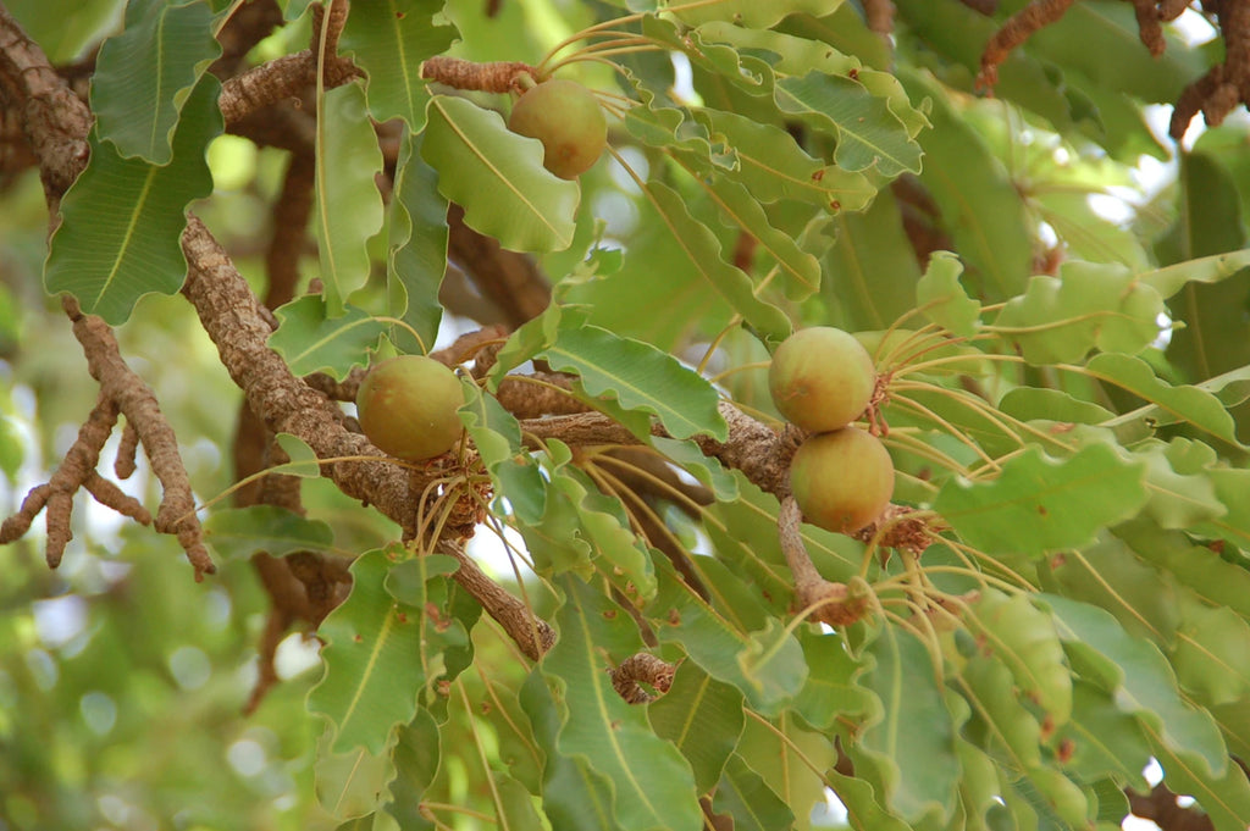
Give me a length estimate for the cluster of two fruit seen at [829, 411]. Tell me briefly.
Best guess, 7.8 centimeters.
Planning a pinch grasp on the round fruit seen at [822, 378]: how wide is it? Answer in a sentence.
I'd put it at 4.0 centimeters.
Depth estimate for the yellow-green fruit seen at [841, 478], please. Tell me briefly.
Approximately 74.1 centimeters.
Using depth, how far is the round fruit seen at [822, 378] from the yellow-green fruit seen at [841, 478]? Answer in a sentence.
It comes to 3.8 centimeters.
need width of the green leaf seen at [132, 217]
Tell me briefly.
Somewhere near 5.4 centimeters.
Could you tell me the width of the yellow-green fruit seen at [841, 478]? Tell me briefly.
About 3.9 centimeters, judging by the image.
